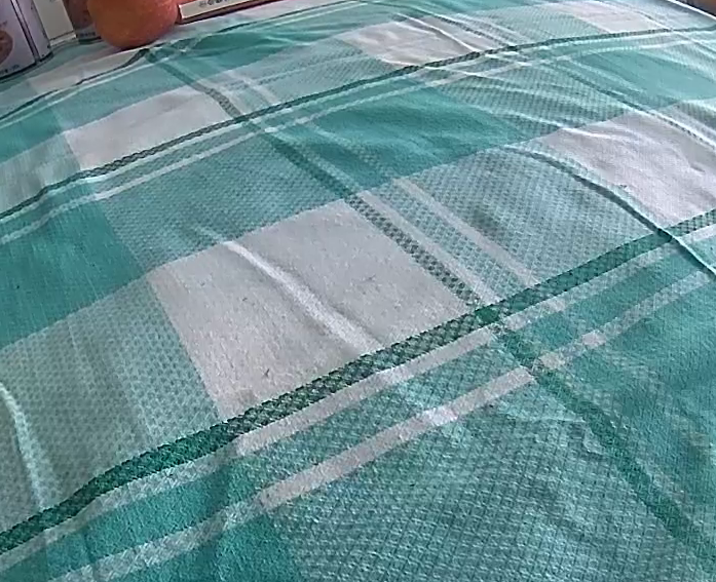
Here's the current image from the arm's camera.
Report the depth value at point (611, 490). ~133 mm
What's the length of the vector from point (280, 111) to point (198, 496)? ~213 mm
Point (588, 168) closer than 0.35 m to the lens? yes
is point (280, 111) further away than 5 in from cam yes
